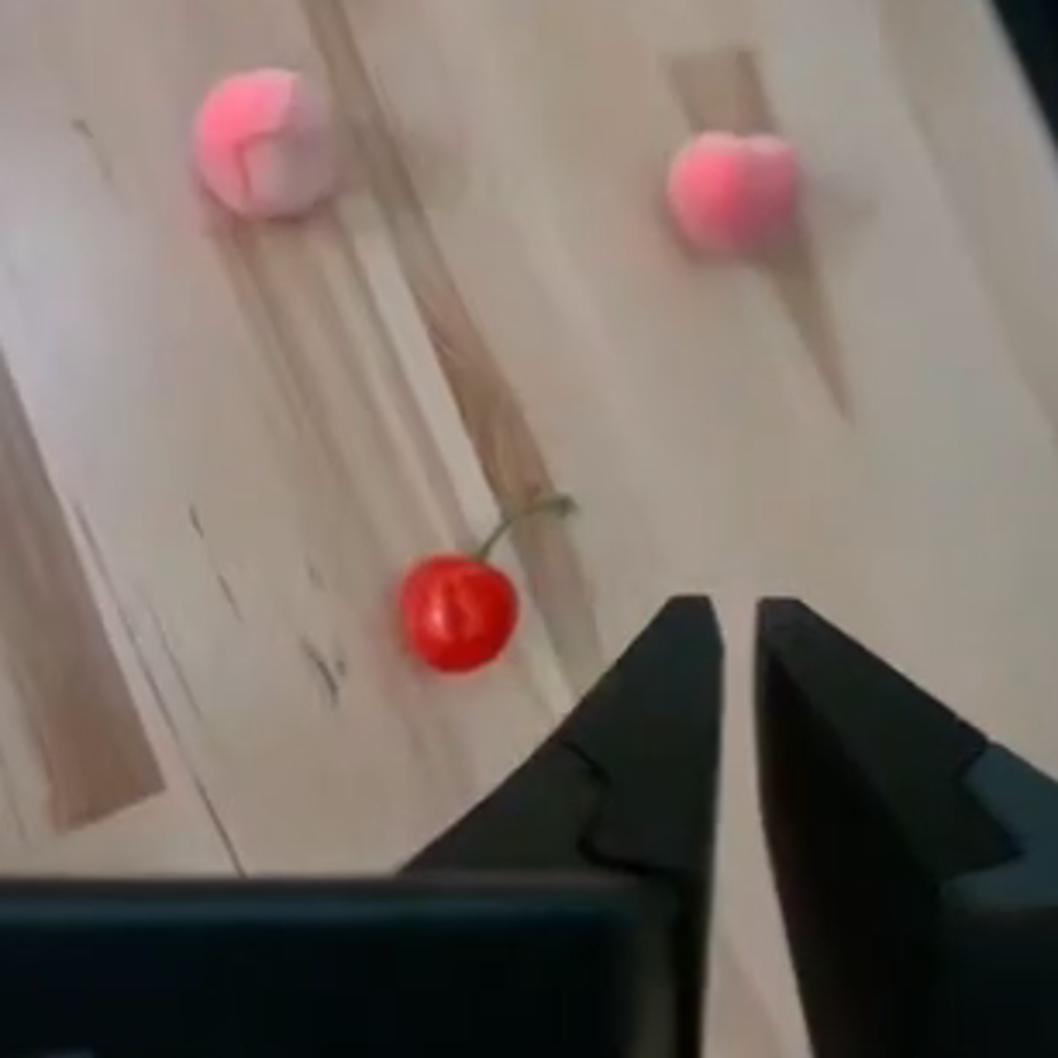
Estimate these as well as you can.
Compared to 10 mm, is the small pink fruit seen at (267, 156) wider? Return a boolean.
True
